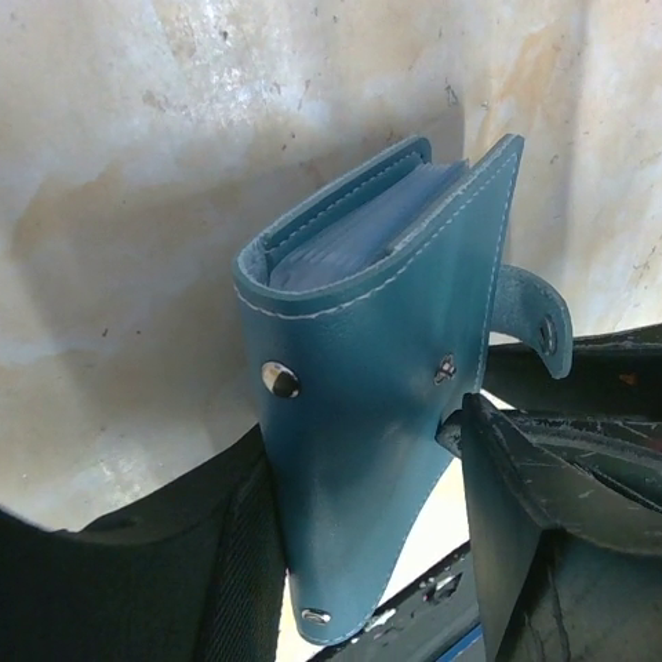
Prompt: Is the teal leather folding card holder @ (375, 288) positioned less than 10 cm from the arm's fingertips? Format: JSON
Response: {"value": true}

